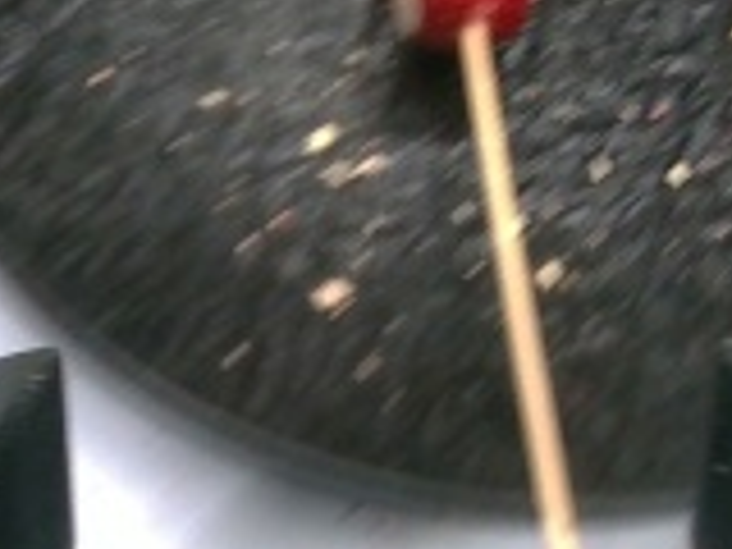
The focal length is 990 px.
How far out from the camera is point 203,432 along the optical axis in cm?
15.5

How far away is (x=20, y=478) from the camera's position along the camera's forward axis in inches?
3.24

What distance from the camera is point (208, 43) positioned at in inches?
7.02

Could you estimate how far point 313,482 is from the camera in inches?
6.04

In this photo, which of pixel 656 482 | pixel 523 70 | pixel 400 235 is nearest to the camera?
pixel 656 482

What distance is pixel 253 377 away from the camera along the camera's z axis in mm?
139

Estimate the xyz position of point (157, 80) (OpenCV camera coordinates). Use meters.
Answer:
(-0.036, -0.033, 0.171)

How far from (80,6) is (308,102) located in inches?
1.72

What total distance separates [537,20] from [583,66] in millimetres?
13

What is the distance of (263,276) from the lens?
153 millimetres

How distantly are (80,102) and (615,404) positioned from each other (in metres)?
0.10

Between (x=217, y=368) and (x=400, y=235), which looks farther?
(x=400, y=235)

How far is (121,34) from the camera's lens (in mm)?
174

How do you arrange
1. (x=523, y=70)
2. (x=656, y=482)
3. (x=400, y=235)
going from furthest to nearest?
(x=523, y=70)
(x=400, y=235)
(x=656, y=482)

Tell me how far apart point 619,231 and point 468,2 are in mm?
46

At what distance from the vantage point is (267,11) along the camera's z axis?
185 mm

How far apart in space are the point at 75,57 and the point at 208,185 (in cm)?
3.3

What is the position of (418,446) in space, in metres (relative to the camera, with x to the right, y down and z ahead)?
(0.007, 0.024, 0.137)

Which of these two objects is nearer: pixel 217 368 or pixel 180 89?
pixel 217 368

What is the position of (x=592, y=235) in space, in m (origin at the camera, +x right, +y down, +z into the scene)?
(0.037, -0.006, 0.169)

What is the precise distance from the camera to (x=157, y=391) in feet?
0.44

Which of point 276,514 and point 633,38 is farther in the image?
point 633,38

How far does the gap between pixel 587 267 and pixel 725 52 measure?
0.06m
